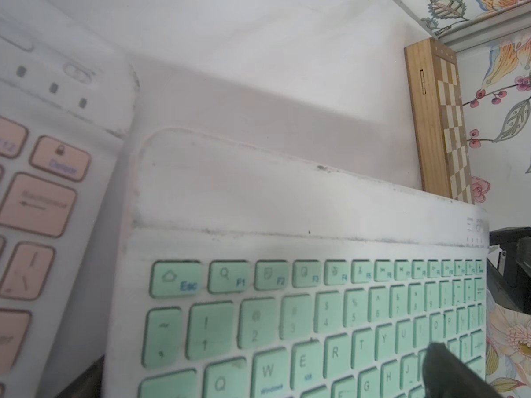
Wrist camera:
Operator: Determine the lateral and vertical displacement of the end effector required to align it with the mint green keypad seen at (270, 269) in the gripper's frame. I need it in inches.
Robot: Left: 0.1 in and up: 1.0 in.
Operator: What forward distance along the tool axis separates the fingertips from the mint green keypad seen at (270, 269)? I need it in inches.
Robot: 0.4 in.
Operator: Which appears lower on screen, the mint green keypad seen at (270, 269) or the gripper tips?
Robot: The gripper tips.
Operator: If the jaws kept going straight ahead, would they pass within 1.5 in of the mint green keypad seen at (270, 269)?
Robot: Yes.
